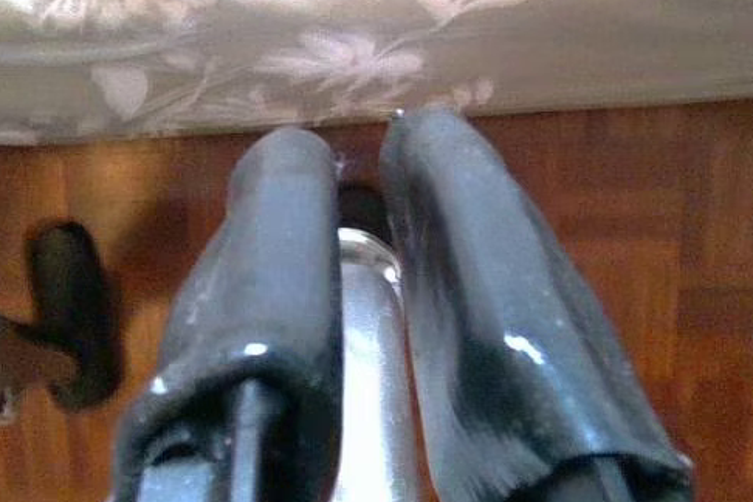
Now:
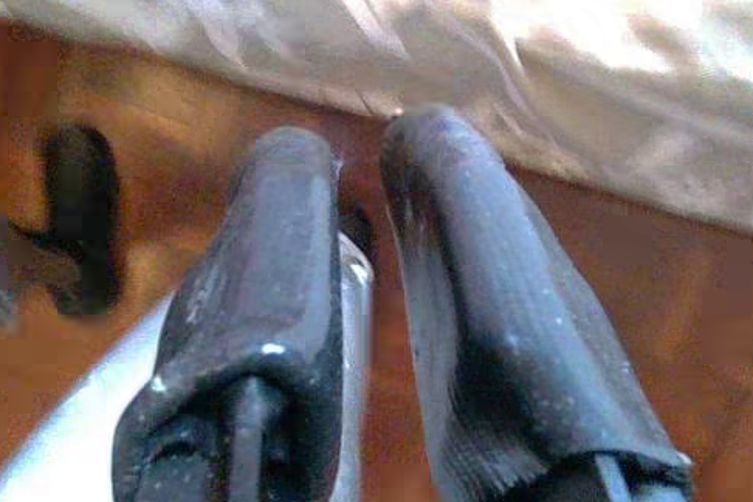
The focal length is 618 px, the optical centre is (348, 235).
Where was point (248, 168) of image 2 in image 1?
on the gripper
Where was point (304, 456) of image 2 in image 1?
on the gripper
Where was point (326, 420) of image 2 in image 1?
on the gripper
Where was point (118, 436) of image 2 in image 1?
on the gripper
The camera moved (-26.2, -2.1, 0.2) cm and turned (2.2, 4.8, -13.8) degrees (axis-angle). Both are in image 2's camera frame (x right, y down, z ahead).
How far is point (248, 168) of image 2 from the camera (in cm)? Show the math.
In image 1: it moves with the camera, so can't triangulate
Estimated depth ≈ 8.0 cm
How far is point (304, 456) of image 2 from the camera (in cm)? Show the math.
In image 1: it moves with the camera, so can't triangulate
Estimated depth ≈ 6.5 cm
